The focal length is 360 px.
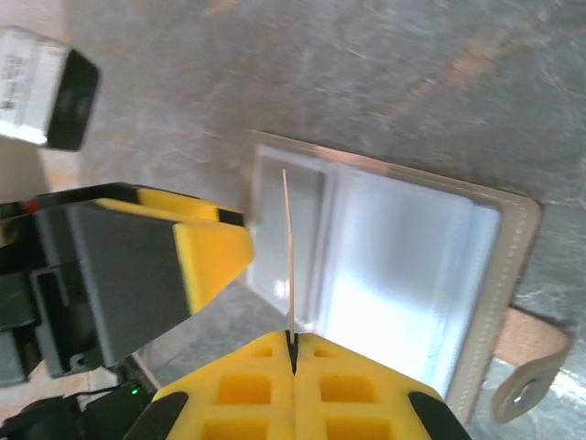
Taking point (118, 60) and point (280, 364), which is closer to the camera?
point (280, 364)

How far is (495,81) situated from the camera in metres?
0.12

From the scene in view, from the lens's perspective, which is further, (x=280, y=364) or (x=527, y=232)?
(x=527, y=232)

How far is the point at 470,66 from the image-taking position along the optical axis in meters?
0.13

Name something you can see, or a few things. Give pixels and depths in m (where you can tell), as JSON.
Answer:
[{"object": "thin strip", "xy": [291, 256]}, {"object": "snap strap", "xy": [526, 368]}, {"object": "holder", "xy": [513, 266], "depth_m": 0.128}]

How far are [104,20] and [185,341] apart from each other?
1.119 ft

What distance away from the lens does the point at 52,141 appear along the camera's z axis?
0.15m

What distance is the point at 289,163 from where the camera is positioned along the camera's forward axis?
19.3cm

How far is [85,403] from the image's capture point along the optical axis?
0.44 meters

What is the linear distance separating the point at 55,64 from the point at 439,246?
6.64 inches

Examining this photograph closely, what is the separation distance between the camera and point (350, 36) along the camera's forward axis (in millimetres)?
162

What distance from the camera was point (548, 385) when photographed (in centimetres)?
12.6

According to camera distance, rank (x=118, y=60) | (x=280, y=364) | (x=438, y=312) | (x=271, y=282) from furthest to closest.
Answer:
(x=118, y=60)
(x=271, y=282)
(x=438, y=312)
(x=280, y=364)

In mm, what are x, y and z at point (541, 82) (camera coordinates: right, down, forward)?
(79, -43, 114)

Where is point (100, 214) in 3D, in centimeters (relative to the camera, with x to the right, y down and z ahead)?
(-6.6, -0.1, 11.9)

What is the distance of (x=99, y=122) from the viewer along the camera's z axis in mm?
435

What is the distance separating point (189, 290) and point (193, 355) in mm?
242

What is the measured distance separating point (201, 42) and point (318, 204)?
15.5 cm
